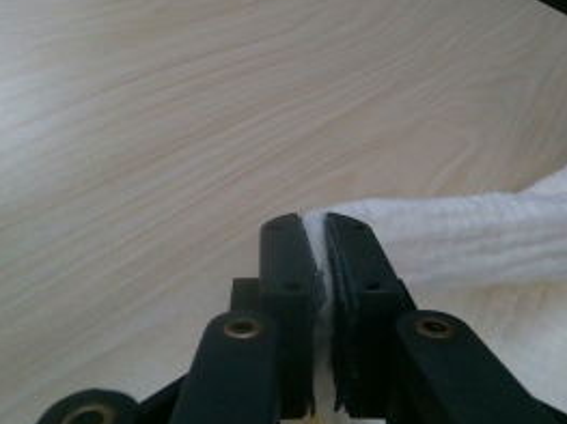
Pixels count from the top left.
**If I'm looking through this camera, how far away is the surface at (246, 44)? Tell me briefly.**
Approximately 288 millimeters.

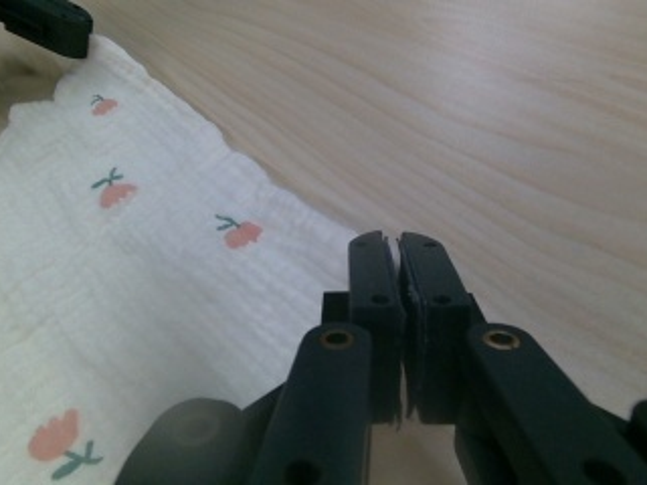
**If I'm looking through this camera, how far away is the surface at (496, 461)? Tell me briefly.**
Approximately 60 millimeters.

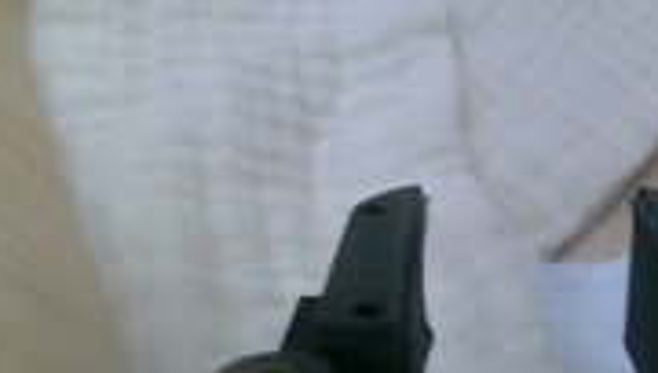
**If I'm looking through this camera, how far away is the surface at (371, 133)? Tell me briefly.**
Approximately 171 millimeters.

